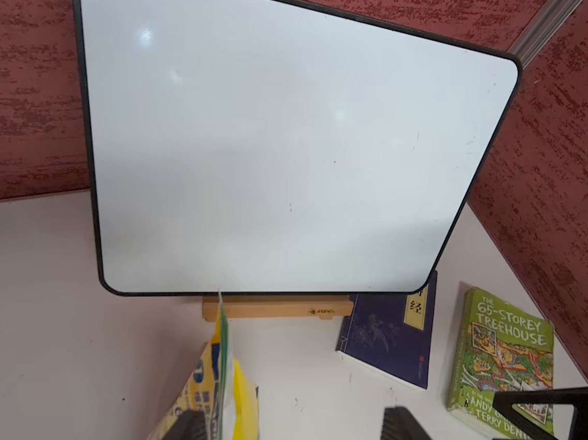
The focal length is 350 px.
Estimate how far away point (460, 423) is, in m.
0.47
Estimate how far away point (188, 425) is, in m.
0.09
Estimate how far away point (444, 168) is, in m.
0.40
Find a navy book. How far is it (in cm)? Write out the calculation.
Position in the image: (386, 344)
Opposite edges: (342, 322), (432, 330)
Span in the image = √((432 - 342)² + (330 - 322)²) = 90 px
Actual span ≈ 13.8 cm
Depth = focal length · actual span / span in the image = 350 · 13.8 / 90 = 53.7 cm
